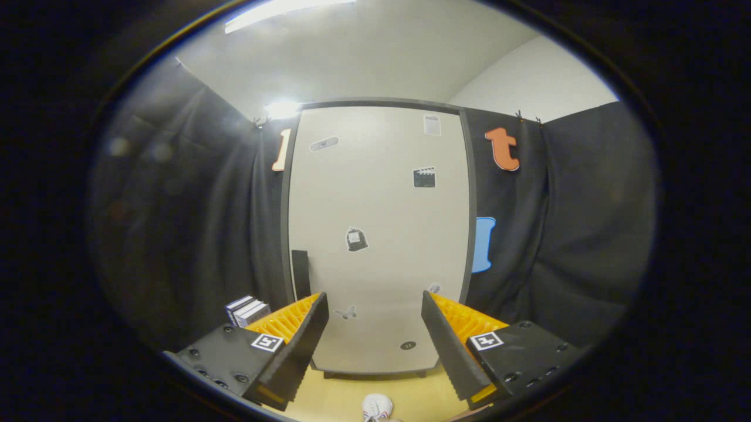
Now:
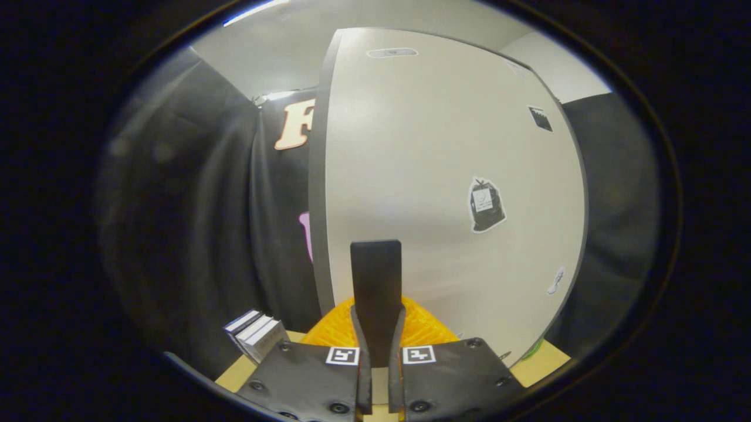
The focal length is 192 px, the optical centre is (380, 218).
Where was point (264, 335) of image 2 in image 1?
[254, 313]
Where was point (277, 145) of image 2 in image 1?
[273, 167]
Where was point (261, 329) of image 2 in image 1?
[252, 309]
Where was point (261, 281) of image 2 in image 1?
[256, 275]
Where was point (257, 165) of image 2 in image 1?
[258, 181]
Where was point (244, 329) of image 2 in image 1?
[240, 308]
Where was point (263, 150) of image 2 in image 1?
[263, 168]
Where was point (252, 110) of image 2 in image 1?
[254, 131]
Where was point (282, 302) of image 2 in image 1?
[271, 291]
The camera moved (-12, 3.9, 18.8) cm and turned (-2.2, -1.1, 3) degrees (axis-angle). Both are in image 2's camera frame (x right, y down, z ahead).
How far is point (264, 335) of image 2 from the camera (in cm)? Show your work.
In image 1: (254, 313)
Lens distortion: too large to triangulate
Depth ~ 31.8 cm
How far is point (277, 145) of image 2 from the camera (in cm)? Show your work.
In image 1: (273, 167)
Lens distortion: too large to triangulate
Depth ~ 67.1 cm
